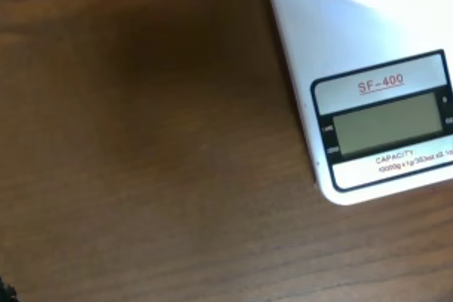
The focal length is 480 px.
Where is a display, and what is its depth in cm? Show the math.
Location: (372, 127)
Endpoints: (337, 137), (439, 111)
Size in pixels = sqrt((439 - 337)^2 + (137 - 111)^2) = 105 px
True size ≈ 5.1 cm
Distance = focal length * true size / size in pixels = 480 * 5.1 / 105 = 23.3 cm
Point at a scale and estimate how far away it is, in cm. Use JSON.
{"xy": [444, 55], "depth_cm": 23.3}
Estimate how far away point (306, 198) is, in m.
0.246
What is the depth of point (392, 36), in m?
0.232
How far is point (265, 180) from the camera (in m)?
0.247
